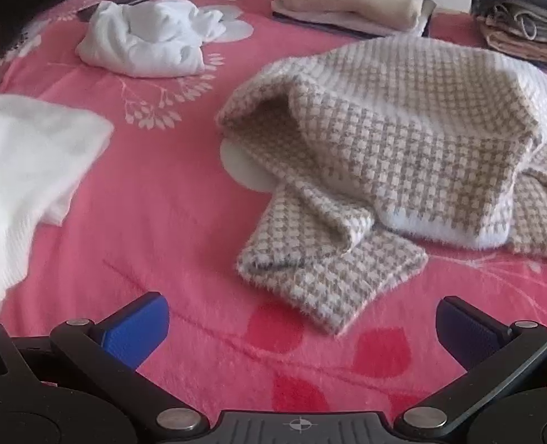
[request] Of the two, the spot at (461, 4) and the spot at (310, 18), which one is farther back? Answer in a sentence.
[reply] Between the spot at (461, 4) and the spot at (310, 18), the one lying at greater depth is the spot at (461, 4).
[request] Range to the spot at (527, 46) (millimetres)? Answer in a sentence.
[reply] The estimated depth of the spot at (527, 46) from the camera is 585 mm.
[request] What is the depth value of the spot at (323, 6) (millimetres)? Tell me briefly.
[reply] The spot at (323, 6) is at a depth of 632 mm.
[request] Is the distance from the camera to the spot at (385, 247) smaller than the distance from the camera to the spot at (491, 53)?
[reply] Yes.
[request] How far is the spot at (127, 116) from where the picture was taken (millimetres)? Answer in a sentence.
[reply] The z-distance from the camera to the spot at (127, 116) is 480 mm.
